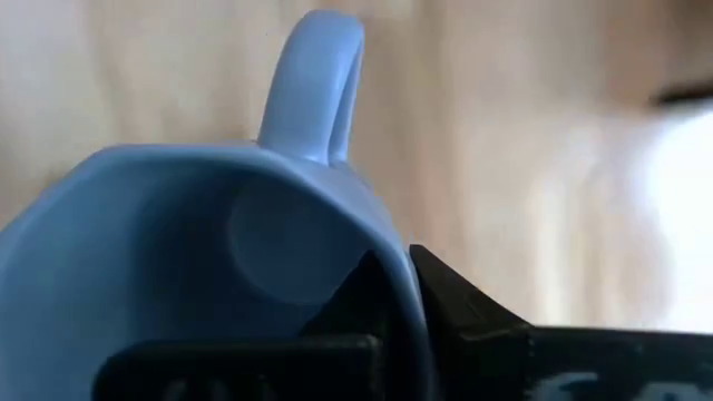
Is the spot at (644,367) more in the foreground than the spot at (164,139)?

yes

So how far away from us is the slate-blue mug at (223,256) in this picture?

0.134 metres

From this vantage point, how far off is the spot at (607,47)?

0.177 metres

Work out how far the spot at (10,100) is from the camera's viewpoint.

0.150 metres

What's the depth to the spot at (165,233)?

0.110 metres

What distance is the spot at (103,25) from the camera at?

0.151 metres

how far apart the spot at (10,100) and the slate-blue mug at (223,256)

0.116 metres

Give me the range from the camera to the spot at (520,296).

0.187 metres

